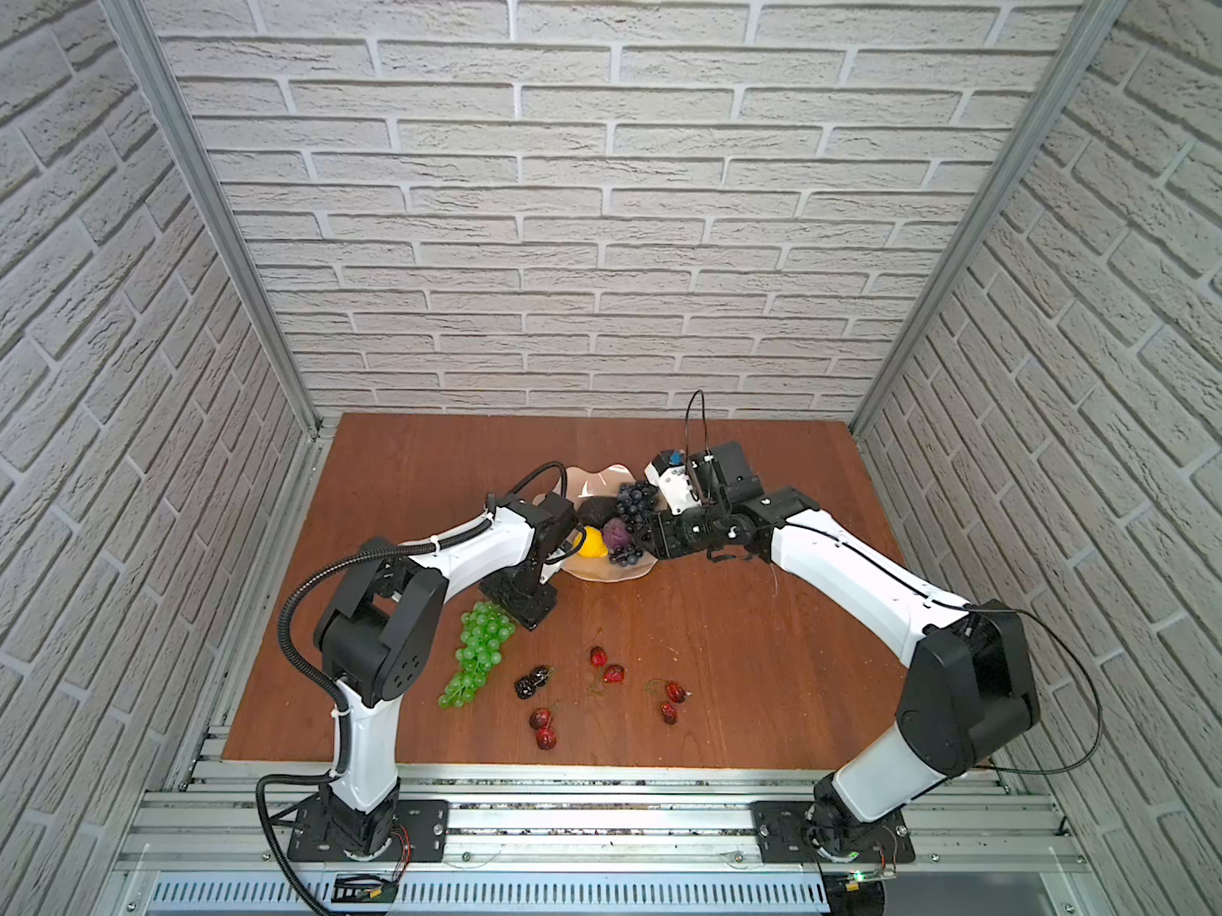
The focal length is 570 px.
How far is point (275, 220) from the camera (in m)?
0.94
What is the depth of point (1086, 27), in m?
0.73
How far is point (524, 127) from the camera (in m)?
0.83
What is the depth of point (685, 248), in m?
0.98
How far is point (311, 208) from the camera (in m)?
0.93
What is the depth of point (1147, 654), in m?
0.66
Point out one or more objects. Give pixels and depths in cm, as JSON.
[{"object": "purple fake fig", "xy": [616, 532], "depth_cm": 100.1}, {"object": "black fake berry pair", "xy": [525, 686], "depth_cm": 86.0}, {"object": "aluminium front rail frame", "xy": [518, 841], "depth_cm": 74.8}]
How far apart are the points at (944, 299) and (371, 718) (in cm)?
111.8
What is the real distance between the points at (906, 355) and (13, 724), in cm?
142.0
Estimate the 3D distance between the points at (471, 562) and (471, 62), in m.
0.67
